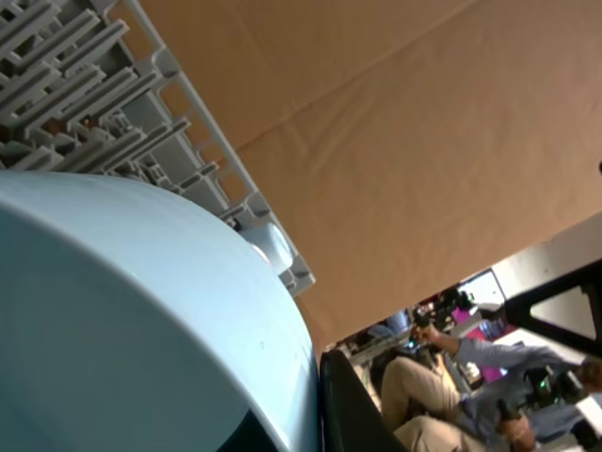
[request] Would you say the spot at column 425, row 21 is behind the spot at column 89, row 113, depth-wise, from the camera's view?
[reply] yes
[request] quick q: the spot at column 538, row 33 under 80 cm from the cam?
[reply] yes
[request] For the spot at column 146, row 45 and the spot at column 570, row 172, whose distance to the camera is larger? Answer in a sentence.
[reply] The spot at column 570, row 172 is farther.
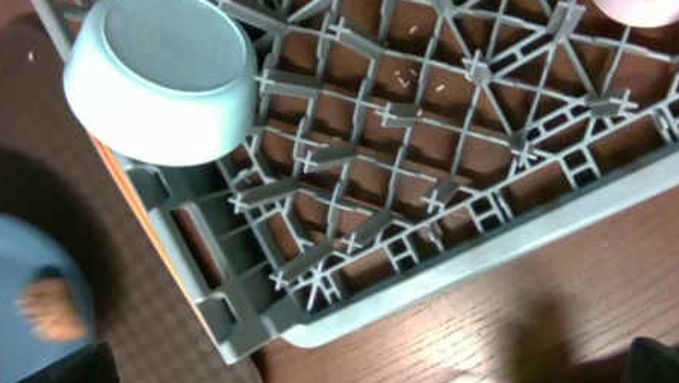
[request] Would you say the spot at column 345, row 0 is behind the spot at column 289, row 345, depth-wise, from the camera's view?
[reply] no
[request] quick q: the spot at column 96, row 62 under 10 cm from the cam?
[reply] no
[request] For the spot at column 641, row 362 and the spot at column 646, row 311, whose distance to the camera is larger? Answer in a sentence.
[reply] The spot at column 646, row 311 is farther.
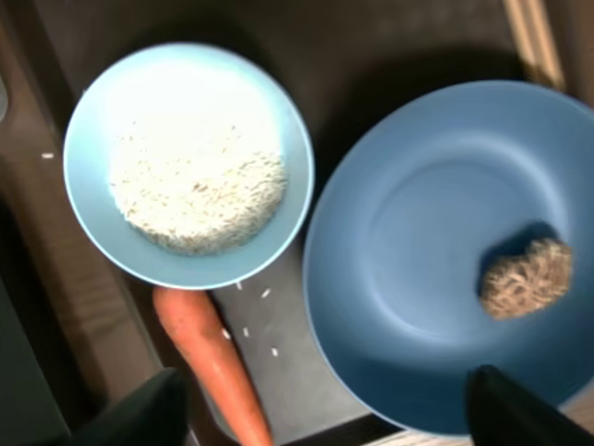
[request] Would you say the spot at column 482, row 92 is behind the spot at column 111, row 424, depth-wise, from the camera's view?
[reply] yes
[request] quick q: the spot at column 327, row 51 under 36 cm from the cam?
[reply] yes
